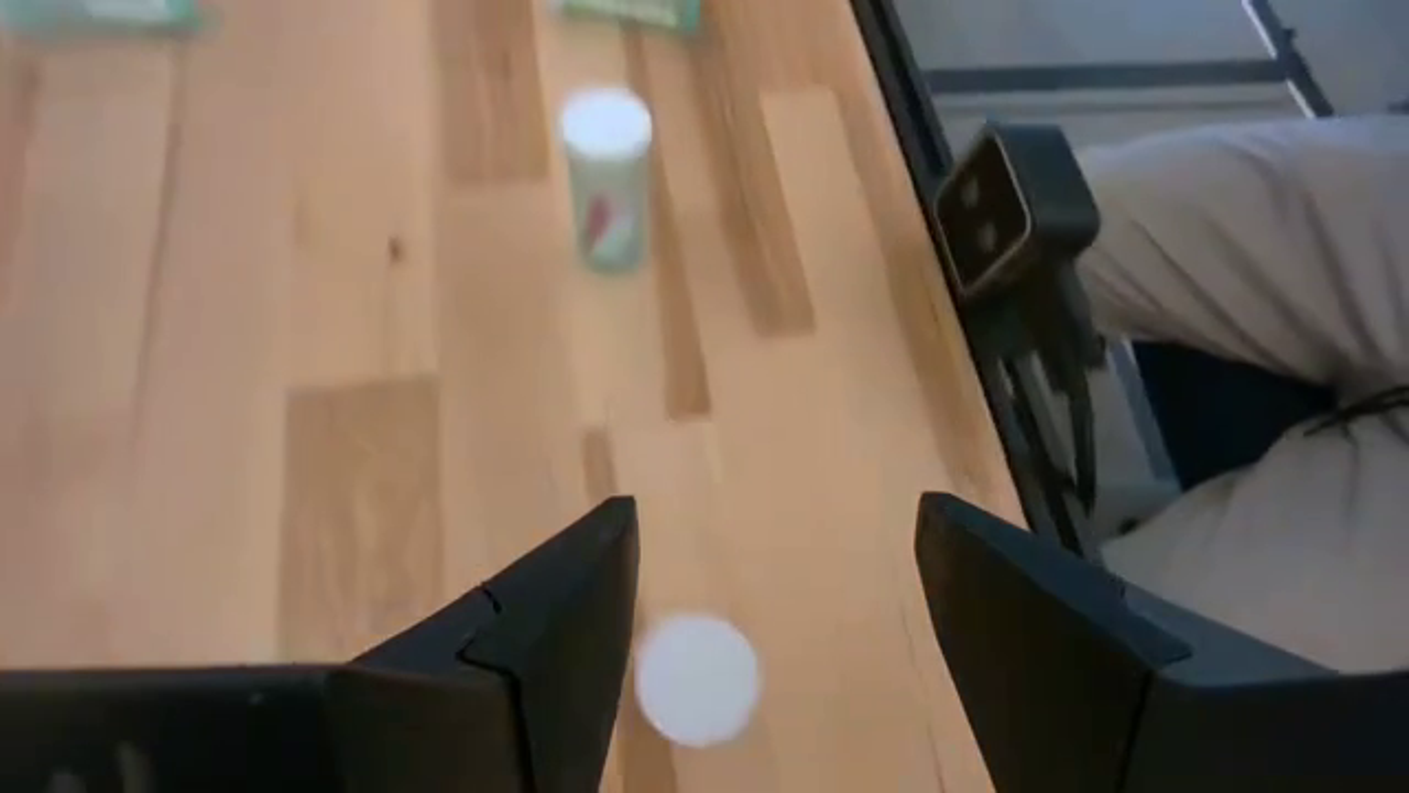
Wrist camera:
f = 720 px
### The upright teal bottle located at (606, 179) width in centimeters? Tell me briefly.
Around 2 cm, I'd say.

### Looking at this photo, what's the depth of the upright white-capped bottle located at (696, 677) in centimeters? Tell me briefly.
Approximately 15 cm.

